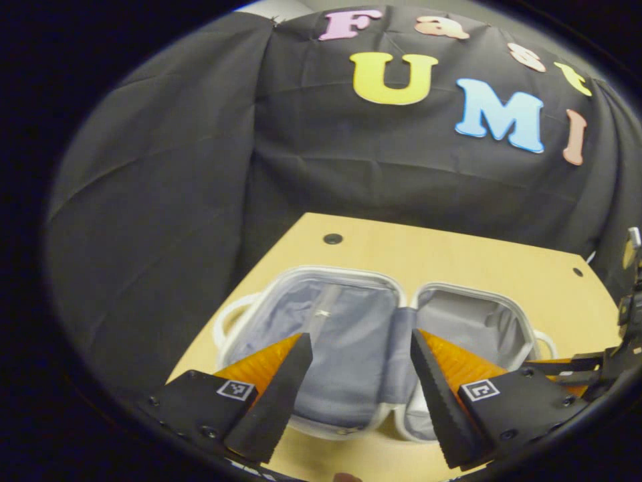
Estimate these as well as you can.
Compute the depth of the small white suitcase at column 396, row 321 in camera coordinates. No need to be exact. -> 28 cm
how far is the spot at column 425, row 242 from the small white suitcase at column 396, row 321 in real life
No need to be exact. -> 42 cm
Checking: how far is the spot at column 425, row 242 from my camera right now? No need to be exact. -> 61 cm
